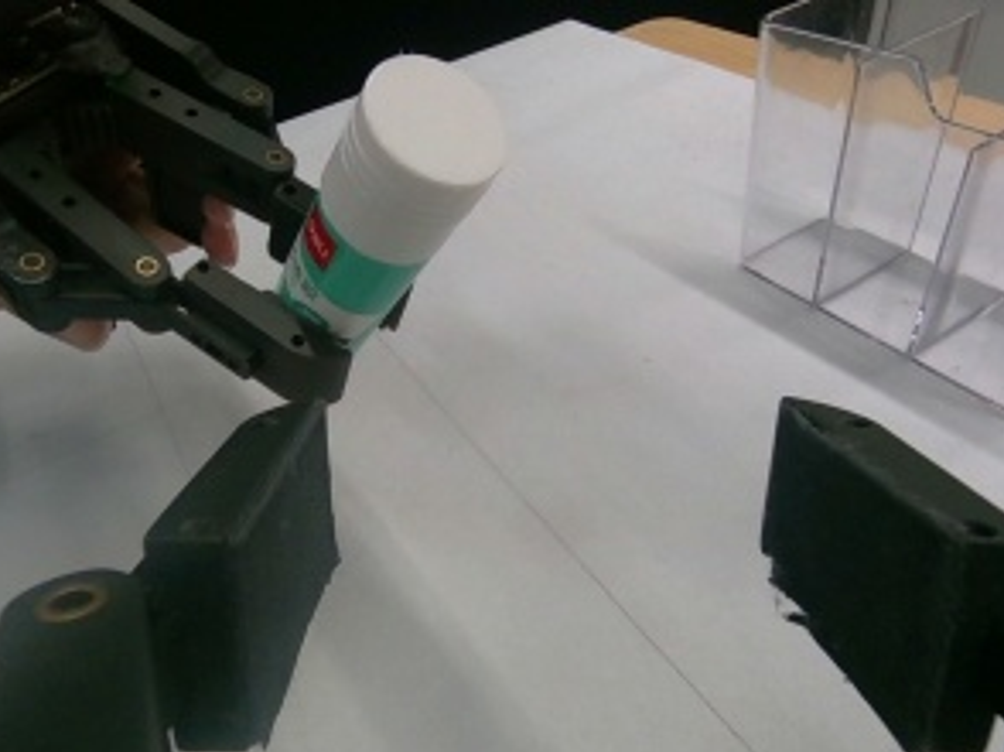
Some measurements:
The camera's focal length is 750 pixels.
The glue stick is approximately 1.0 inches in width.
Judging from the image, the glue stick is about 2.3 inches long.
